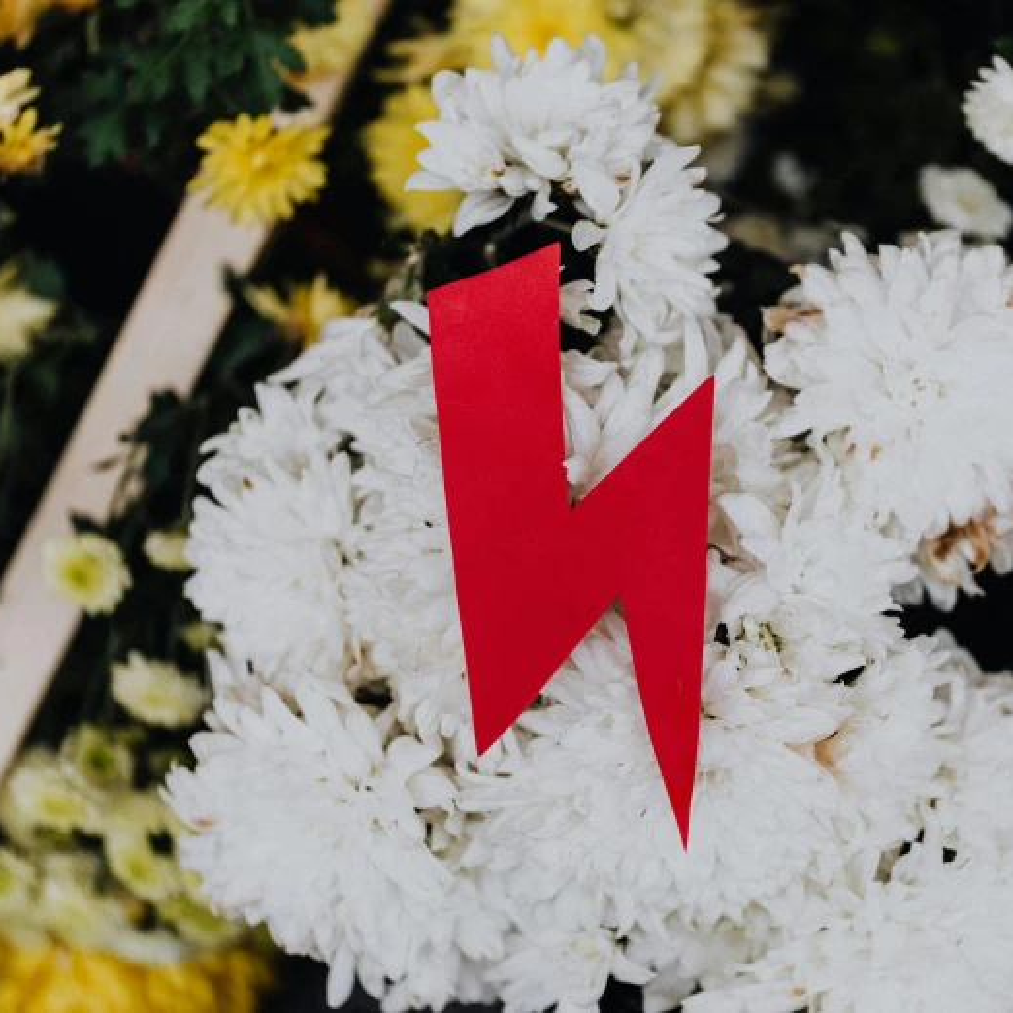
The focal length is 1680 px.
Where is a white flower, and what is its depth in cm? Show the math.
Position in the image: (534, 130)
Opposite edges: (420, 160), (654, 103)
Size in the image = √((654 − 420)² + (160 − 103)²) = 241 px
True size ≈ 6.3 cm
Depth = focal length × true size / size in the image = 1680 × 6.3 / 241 = 43.9 cm
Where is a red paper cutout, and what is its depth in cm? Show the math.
Position in the image: (563, 544)
Opposite edges: (476, 276), (686, 841)
Size in the image = √((686 − 476)² + (841 − 276)²) = 603 px
True size ≈ 14.7 cm
Depth = focal length × true size / size in the image = 1680 × 14.7 / 603 = 41.0 cm
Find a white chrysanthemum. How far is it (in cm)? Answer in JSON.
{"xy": [942, 400], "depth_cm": 44.4}
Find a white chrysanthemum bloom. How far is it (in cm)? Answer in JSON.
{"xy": [924, 920], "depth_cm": 45.8}
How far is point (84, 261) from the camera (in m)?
0.635
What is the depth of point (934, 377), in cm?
44.2
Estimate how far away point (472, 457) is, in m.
0.413
